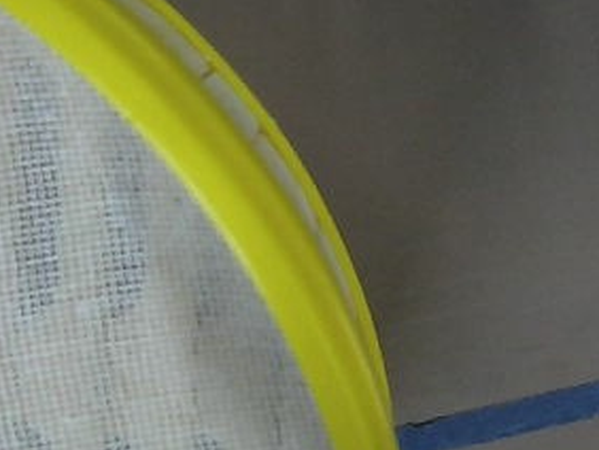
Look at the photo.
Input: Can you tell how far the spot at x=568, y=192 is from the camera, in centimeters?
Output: Roughly 25.9 centimeters.
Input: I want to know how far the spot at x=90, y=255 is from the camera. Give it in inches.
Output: Roughly 5.8 inches.
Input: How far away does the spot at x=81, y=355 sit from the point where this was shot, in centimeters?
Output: Roughly 15.2 centimeters.
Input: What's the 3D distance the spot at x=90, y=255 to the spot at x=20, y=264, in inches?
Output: Roughly 0.4 inches.
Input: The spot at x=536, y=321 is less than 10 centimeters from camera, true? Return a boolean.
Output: False
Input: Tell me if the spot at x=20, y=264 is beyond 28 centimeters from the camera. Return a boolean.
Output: False
